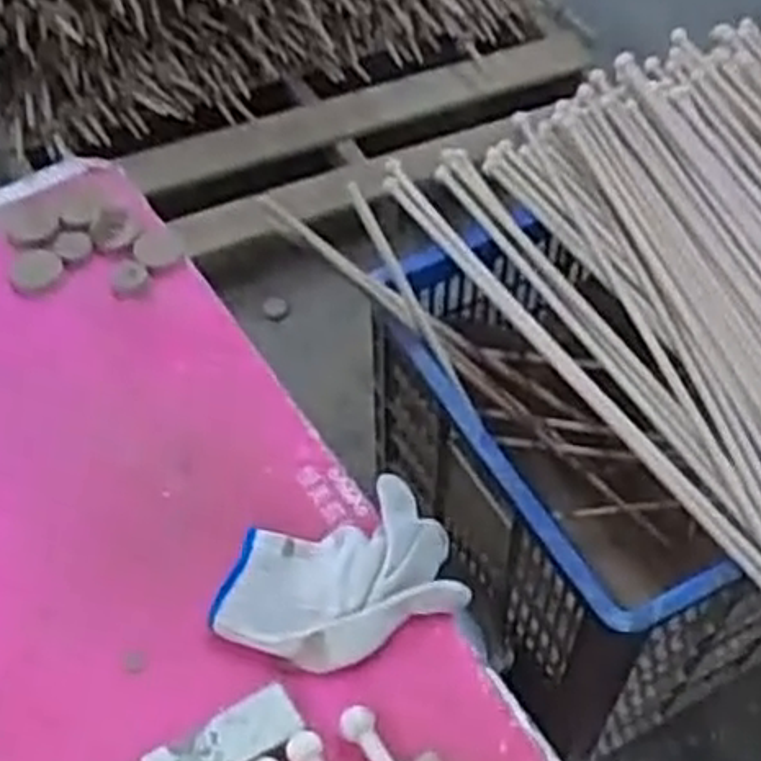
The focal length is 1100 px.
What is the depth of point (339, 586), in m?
0.617
